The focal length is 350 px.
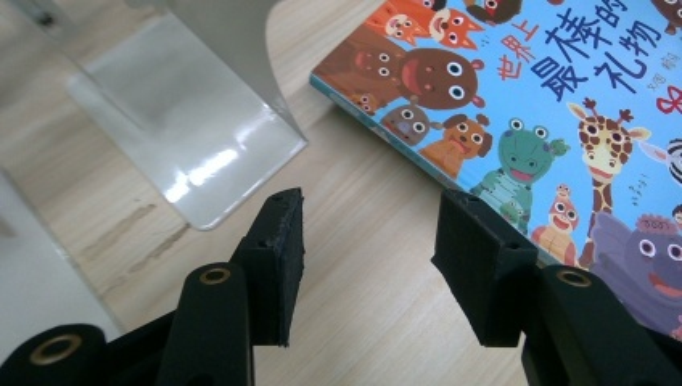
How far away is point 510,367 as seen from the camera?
194 mm

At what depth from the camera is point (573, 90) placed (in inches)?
8.13

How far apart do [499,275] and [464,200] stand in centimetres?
2.4

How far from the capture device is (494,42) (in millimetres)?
212

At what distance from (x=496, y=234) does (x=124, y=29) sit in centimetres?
26.5

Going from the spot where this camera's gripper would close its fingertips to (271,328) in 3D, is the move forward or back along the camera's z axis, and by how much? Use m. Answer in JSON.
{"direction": "back", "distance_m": 0.038}

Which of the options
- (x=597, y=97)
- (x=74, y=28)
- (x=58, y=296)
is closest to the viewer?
(x=58, y=296)

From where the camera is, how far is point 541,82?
0.206 meters

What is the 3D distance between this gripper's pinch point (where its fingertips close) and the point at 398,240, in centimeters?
10.0

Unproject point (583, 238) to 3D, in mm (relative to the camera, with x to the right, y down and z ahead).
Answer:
(125, 24, 179)

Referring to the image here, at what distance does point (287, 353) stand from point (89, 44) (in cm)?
23.3

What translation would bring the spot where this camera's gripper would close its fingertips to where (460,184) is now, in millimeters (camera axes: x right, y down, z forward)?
(53, -12, 70)

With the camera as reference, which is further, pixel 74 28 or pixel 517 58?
pixel 74 28

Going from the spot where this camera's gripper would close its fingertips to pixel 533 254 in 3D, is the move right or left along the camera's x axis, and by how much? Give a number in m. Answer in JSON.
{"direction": "right", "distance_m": 0.030}

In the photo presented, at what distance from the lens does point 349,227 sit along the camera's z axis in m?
0.209

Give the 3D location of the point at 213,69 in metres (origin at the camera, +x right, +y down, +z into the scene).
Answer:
(-0.084, -0.081, 0.228)

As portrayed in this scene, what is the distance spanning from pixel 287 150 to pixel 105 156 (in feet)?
0.358

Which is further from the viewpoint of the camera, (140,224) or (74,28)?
(74,28)

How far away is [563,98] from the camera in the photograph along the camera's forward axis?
0.204 m

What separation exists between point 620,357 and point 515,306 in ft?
0.083

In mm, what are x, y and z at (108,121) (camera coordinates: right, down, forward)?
(-144, -45, 215)

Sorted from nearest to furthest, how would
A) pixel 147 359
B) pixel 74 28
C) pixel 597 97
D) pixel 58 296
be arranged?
pixel 147 359, pixel 58 296, pixel 597 97, pixel 74 28

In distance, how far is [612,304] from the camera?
60mm

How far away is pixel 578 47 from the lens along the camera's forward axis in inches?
8.53

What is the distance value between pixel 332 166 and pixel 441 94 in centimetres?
7.7

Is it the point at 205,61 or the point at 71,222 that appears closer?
the point at 71,222

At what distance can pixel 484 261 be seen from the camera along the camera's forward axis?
0.077 metres
